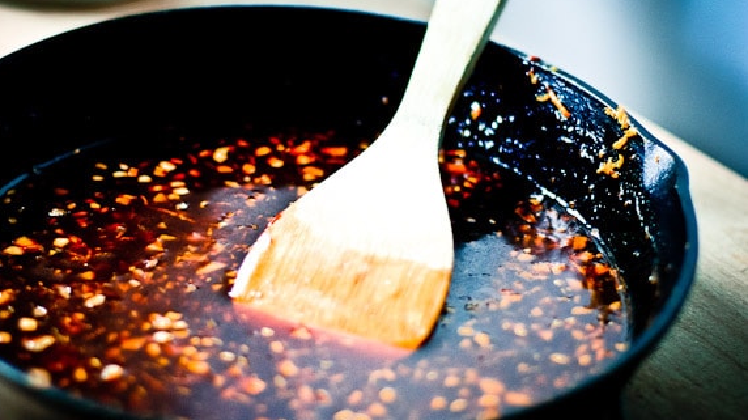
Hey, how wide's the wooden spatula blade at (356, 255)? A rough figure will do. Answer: 7 cm
